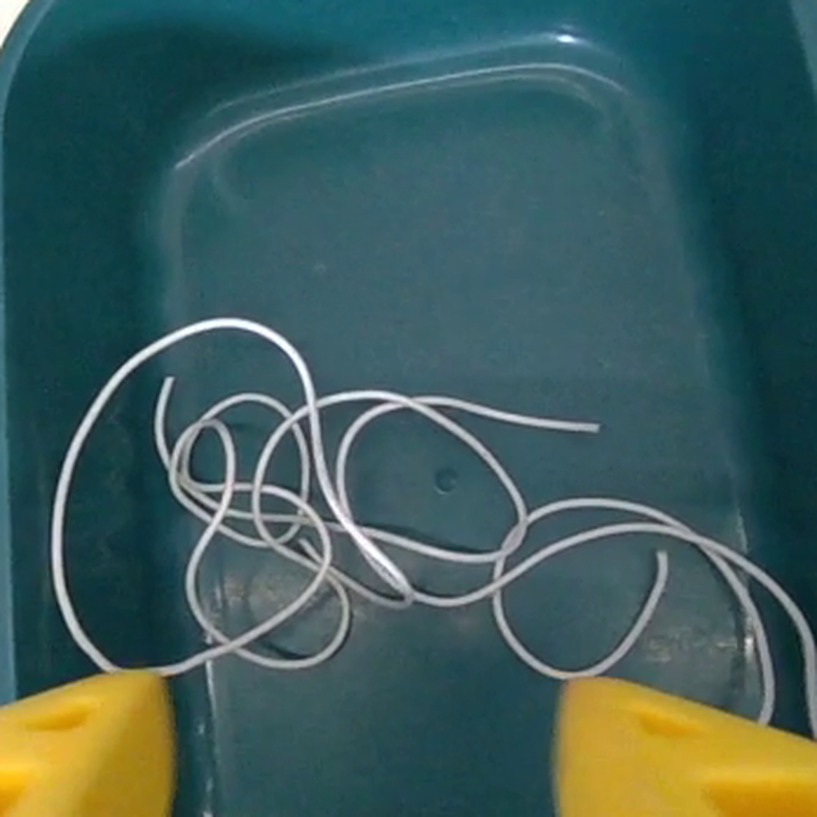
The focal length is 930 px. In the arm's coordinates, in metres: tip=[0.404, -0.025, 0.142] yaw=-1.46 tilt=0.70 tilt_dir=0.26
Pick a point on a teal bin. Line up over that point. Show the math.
Teal bin: pixel (474, 108)
Spot straight below the gripper: (428, 658)
Error right in the picture ≈ 0.014 m
Error up in the picture ≈ 0.136 m
Picture right, in the arm's axes = (cos(yaw), sin(yaw)) = (cos(-1.46), sin(-1.46)) = (0.111, -0.994)
Picture up, in the arm's axes = (-sin(yaw), cos(yaw)) = (0.994, 0.111)
Move = error right * picture right + error up * picture up = 0.014 * (0.111, -0.994) + 0.136 * (0.994, 0.111) = (0.137, 0.001) m
Target = tip + move = (0.404, -0.025) + (0.137, 0.001) = (0.541, -0.024) m
Distance to move = sqrt(0.137^2 + 0.001^2) = 0.137 m
Already lined up (within 0.02 m)? 0.137 >= 0.02, so no
